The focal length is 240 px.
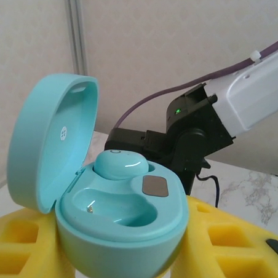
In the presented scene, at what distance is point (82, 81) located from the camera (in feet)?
0.229

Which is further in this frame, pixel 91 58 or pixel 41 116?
pixel 91 58

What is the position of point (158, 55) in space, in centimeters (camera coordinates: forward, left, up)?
(70.4, -5.6, 24.3)

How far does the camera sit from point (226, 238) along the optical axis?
0.229ft

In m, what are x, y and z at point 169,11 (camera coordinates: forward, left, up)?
(0.635, -0.080, 0.337)

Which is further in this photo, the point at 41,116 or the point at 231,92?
the point at 231,92

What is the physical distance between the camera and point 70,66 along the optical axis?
0.791 meters

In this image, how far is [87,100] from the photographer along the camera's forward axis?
0.092 m

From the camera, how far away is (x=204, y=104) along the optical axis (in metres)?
0.256

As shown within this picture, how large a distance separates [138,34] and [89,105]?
2.200 ft

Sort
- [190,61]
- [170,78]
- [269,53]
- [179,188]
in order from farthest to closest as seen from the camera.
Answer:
[170,78]
[190,61]
[269,53]
[179,188]

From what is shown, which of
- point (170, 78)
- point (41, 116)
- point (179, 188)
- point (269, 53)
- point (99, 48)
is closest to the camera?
point (41, 116)

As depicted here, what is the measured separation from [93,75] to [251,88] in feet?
2.192

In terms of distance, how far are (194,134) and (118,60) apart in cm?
57.9

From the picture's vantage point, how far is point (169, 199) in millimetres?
73

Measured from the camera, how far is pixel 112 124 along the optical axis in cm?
89.7

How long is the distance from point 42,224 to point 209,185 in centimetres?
59.5

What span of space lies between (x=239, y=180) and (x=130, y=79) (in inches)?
17.27

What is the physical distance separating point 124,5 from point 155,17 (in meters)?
0.100

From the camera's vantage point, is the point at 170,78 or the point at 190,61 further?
the point at 170,78

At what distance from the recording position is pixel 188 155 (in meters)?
0.271

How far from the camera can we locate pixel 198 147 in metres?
0.264

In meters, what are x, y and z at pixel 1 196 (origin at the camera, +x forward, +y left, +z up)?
(0.569, 0.341, -0.144)
